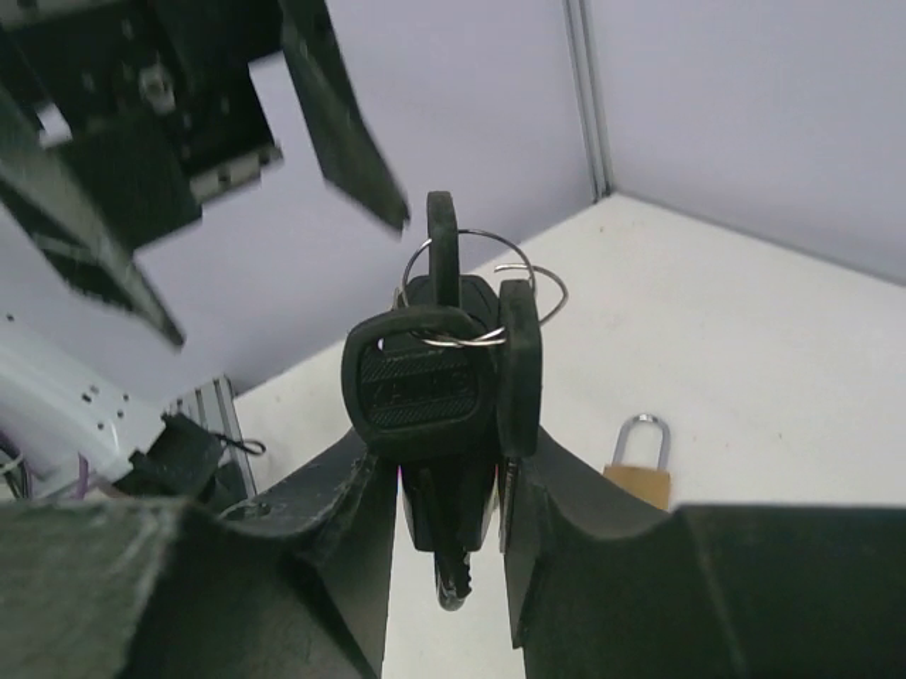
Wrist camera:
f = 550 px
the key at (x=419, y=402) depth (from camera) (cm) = 9.8
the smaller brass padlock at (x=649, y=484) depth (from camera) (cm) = 47.2
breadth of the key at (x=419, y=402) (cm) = 2.7
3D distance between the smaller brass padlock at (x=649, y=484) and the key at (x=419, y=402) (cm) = 42.7
